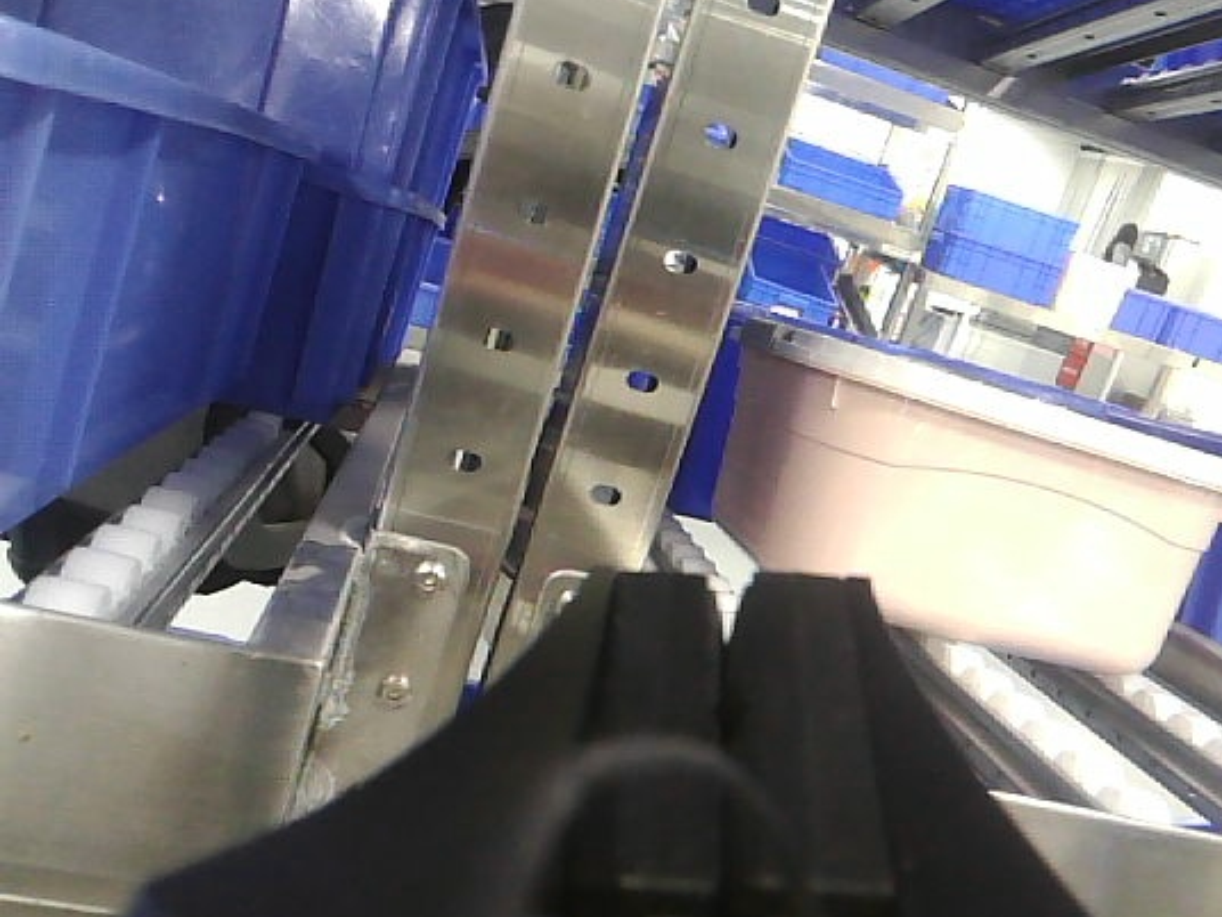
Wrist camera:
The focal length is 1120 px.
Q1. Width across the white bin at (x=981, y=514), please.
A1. 15.6 cm.

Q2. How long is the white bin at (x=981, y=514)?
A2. 30.9 cm.

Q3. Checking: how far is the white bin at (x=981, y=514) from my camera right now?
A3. 66.5 cm.

